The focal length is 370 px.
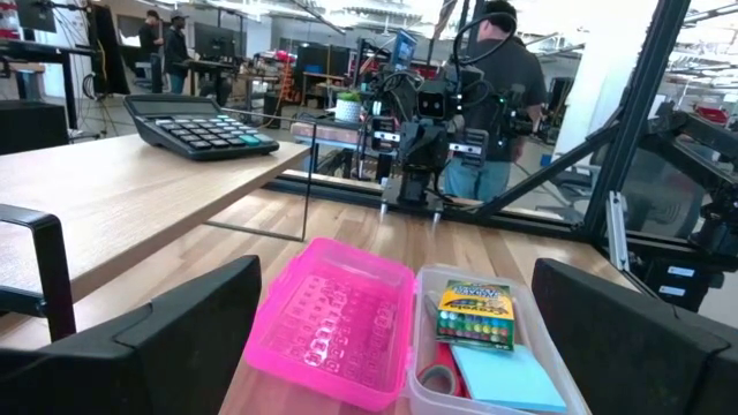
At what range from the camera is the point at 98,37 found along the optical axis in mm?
3112

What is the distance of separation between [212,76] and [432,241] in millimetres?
3514

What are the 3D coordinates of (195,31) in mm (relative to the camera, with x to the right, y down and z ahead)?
(-1630, -1657, 3418)

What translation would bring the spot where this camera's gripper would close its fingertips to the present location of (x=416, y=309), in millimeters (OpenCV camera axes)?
(36, 82, 272)

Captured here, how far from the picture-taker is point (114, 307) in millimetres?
356

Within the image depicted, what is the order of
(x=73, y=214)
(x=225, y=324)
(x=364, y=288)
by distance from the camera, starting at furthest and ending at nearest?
1. (x=364, y=288)
2. (x=73, y=214)
3. (x=225, y=324)

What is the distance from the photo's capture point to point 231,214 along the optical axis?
1.970 ft

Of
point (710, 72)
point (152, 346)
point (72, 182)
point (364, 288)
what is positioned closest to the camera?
point (152, 346)

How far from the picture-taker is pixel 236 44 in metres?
3.468

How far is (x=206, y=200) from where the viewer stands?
10.89 inches

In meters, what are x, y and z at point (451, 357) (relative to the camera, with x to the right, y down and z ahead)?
(0.072, 0.132, 0.335)

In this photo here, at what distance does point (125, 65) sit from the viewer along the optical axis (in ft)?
10.746

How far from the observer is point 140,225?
8.80 inches

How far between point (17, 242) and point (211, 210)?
10.9 centimetres

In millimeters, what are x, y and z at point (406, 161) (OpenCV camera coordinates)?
(65, -92, 701)

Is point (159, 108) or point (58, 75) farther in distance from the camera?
point (58, 75)

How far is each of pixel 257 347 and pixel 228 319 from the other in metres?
0.235

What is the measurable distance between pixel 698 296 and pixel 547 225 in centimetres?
29.4

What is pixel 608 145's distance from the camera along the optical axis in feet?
2.183

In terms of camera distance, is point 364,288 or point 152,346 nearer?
point 152,346

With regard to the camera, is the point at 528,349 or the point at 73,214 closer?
the point at 73,214

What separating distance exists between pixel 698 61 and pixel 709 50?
99 mm

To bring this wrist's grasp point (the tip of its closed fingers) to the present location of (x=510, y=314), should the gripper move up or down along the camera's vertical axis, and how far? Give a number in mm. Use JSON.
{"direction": "down", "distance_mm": 79}

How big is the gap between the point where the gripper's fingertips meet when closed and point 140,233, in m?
0.178

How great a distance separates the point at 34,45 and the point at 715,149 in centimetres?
423.0

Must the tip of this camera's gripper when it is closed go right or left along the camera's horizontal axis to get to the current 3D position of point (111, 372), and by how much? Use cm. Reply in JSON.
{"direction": "left", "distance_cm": 4.7}

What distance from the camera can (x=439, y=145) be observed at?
65.4 cm
